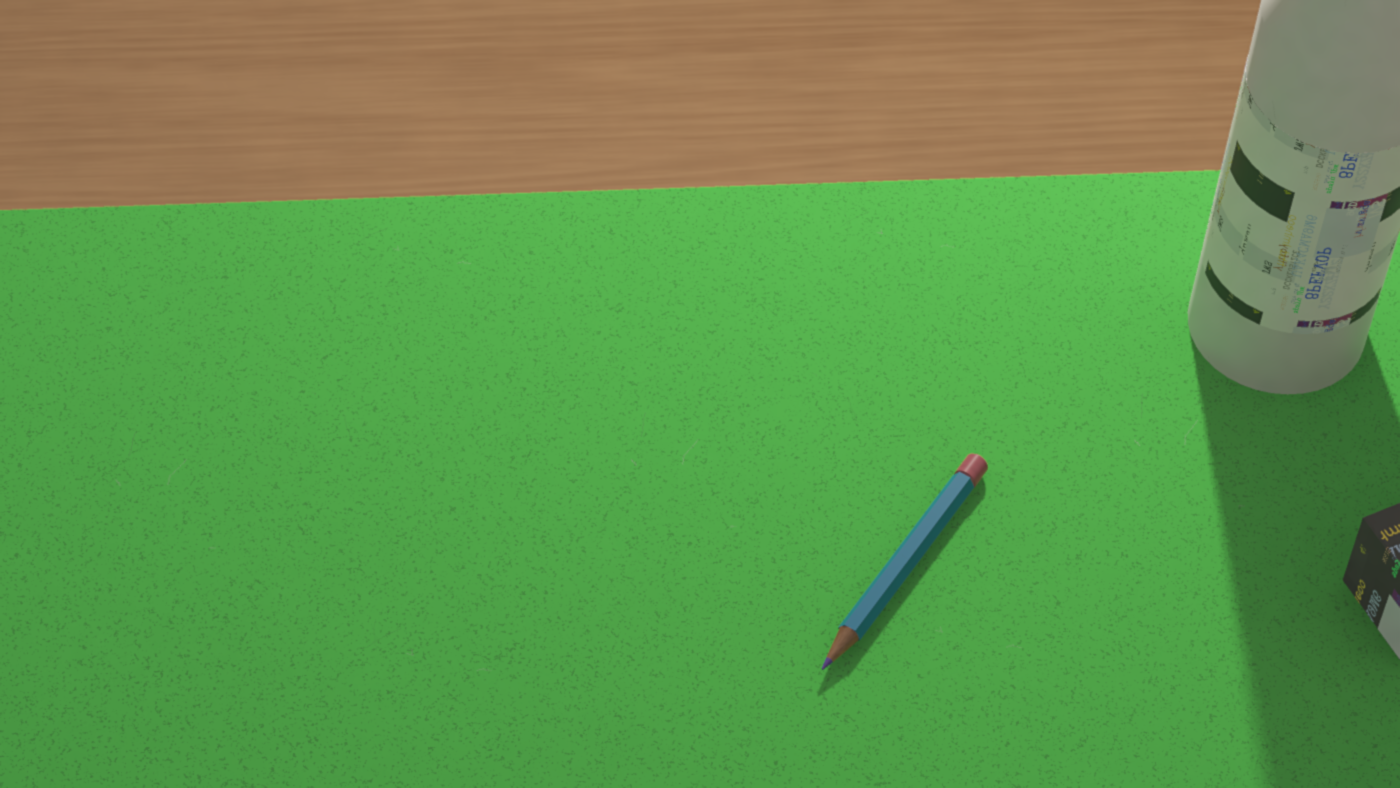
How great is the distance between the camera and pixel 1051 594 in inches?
54.32

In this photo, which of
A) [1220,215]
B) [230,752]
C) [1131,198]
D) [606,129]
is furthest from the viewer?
[606,129]

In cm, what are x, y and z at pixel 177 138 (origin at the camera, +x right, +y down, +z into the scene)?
(-35.7, -17.4, 235.4)

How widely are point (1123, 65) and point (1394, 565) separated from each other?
1.130 meters

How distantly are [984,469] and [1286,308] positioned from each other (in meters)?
0.139

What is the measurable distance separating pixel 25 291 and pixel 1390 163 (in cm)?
56.6

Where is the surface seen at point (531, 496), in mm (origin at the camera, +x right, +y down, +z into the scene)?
(-68, 42, 1399)

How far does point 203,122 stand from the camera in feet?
7.756

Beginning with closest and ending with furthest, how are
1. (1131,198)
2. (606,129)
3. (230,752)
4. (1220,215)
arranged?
(230,752) → (1220,215) → (1131,198) → (606,129)

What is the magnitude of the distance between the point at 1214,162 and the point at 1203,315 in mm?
953

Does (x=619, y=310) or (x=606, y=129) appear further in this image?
(x=606, y=129)

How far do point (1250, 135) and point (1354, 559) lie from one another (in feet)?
0.571

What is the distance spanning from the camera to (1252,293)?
1409mm

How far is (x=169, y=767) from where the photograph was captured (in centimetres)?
131.2

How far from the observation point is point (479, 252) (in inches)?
58.21

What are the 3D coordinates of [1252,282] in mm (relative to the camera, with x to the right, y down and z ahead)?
(225, -45, 1404)

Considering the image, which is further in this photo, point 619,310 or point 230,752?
point 619,310

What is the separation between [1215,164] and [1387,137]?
1.058m

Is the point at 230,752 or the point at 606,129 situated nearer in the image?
the point at 230,752

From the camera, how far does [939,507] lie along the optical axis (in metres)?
1.392

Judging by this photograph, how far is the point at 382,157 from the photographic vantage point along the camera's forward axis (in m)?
2.351

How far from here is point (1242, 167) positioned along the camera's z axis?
1372 millimetres

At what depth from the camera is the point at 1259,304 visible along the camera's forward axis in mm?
1411
